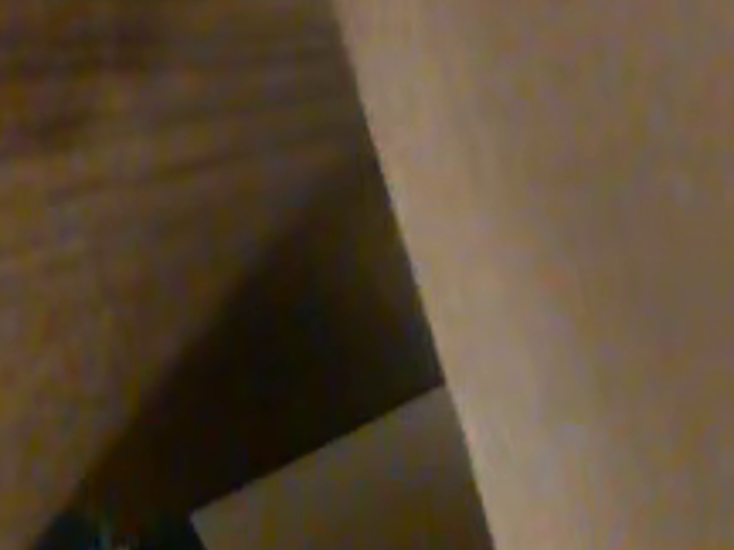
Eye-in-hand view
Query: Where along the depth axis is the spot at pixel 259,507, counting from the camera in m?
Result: About 0.203 m.
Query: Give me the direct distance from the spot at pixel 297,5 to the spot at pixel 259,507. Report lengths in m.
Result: About 0.094 m.
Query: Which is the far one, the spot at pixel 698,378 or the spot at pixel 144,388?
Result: The spot at pixel 144,388.
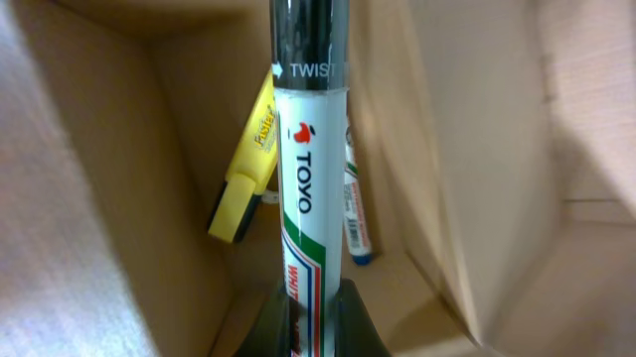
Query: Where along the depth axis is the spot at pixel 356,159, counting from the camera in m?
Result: About 0.226 m.
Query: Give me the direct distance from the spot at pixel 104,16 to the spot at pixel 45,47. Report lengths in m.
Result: About 0.048 m.
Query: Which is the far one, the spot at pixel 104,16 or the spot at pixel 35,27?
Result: The spot at pixel 104,16.
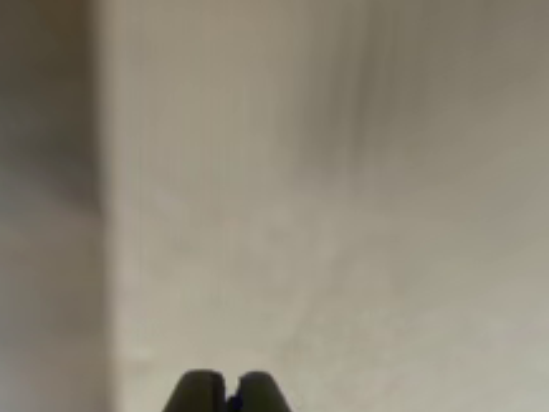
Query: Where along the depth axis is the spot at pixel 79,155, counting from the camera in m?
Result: About 0.218 m.
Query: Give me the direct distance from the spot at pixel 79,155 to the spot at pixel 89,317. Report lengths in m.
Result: About 0.057 m.
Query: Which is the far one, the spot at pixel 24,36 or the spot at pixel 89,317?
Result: The spot at pixel 89,317.
